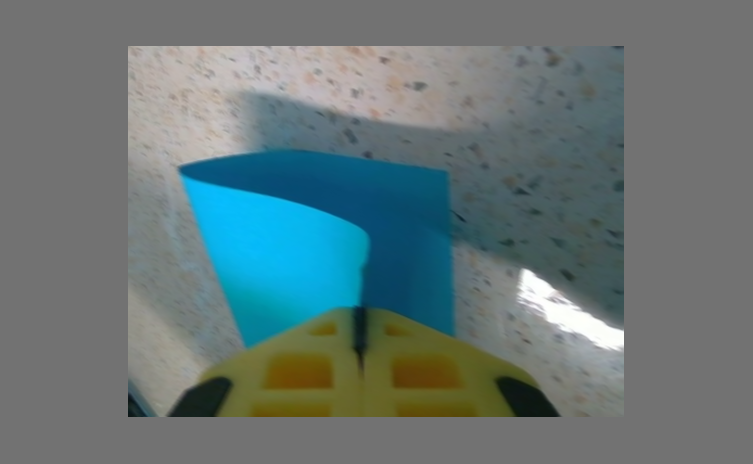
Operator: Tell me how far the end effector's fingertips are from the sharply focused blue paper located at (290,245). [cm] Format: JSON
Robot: {"value_cm": 4.3}
